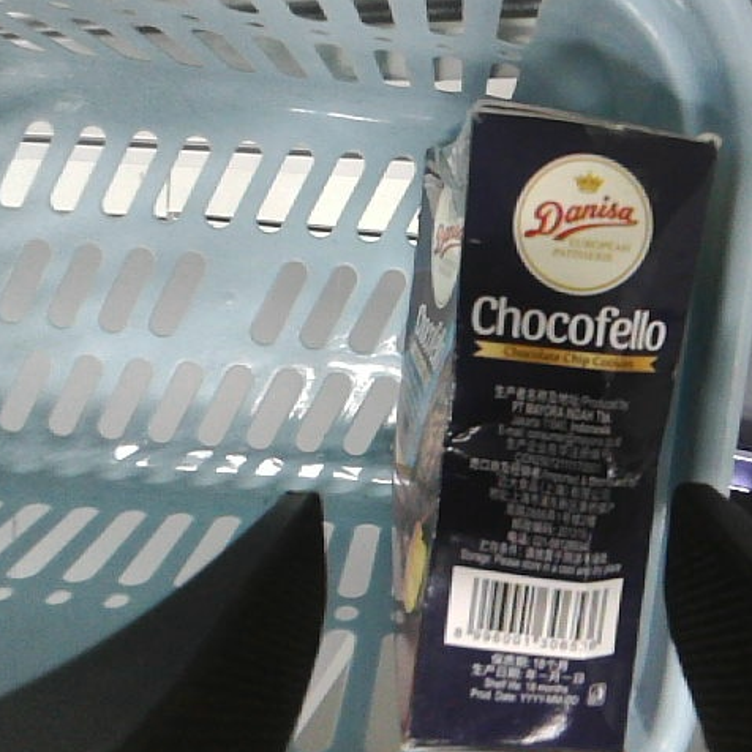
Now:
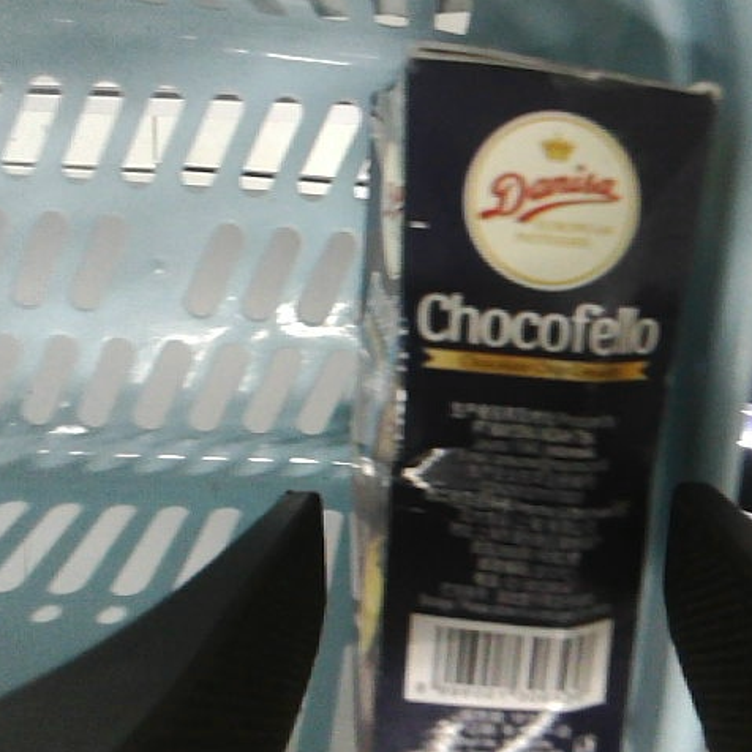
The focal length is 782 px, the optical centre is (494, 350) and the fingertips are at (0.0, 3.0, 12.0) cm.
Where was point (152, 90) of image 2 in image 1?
[236, 146]
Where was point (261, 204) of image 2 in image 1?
[324, 245]
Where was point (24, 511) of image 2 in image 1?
[95, 515]
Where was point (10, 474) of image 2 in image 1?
[79, 484]
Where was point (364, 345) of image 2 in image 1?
[408, 370]
